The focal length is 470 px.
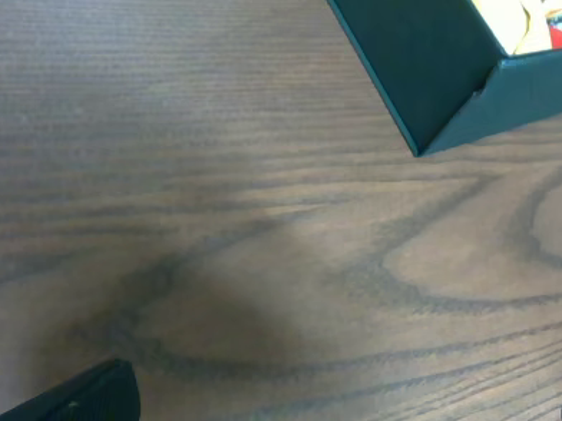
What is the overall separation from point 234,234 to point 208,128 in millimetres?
56

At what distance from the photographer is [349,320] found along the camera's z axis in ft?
0.676

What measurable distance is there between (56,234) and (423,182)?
0.570ft

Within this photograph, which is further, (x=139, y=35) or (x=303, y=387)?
(x=139, y=35)

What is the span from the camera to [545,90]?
0.238 m

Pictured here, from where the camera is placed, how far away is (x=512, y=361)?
0.696 ft

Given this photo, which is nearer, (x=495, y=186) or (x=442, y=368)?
(x=442, y=368)

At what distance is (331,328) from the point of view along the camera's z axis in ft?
0.665

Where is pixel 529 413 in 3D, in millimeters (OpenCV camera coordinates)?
(117, 96, 203)

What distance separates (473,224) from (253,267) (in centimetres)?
12.2

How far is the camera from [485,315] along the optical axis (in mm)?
220

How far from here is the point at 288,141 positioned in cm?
23.8

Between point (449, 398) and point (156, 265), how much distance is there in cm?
14.0

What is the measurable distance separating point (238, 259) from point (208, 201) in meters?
0.031

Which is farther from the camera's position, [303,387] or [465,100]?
[465,100]

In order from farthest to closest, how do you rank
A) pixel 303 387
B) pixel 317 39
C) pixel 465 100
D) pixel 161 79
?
pixel 317 39 > pixel 161 79 > pixel 465 100 > pixel 303 387

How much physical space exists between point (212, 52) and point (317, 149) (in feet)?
0.247

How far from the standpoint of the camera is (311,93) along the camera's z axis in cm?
25.4

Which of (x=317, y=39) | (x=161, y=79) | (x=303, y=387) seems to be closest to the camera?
(x=303, y=387)

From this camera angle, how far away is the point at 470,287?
0.737ft

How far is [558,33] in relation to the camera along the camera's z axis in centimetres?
26.9

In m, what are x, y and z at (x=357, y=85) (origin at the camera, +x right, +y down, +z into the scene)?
(0.044, -0.071, 0.264)

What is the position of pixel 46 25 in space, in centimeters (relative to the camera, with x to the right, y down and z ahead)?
(-10.9, -8.7, 23.8)
